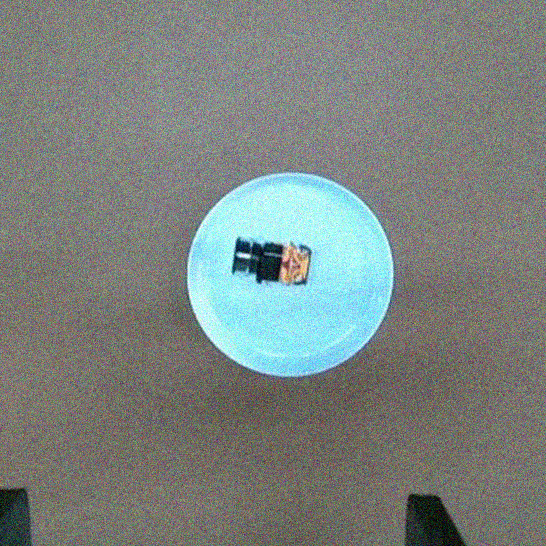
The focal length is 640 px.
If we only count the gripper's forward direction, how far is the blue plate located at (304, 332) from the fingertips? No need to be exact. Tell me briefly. It's 432 mm.
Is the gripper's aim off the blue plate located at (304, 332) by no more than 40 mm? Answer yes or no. no
